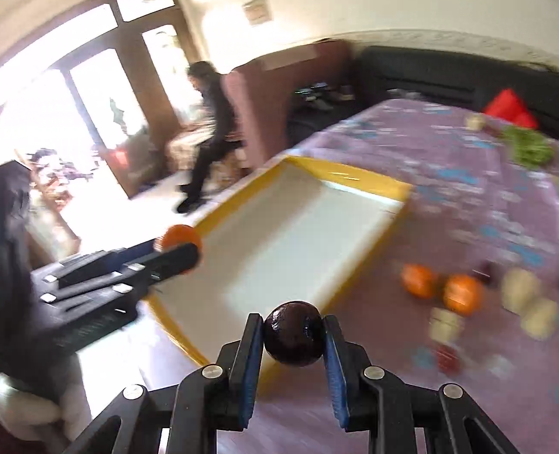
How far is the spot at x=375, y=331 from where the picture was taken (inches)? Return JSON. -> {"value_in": 8.8}
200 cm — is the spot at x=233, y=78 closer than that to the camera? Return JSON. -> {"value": true}
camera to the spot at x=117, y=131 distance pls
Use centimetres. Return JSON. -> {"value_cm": 245.9}
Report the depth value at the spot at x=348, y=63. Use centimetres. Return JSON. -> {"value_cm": 159.0}
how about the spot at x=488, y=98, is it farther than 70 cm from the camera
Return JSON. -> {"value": true}
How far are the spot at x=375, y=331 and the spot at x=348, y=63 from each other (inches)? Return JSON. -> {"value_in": 75.3}
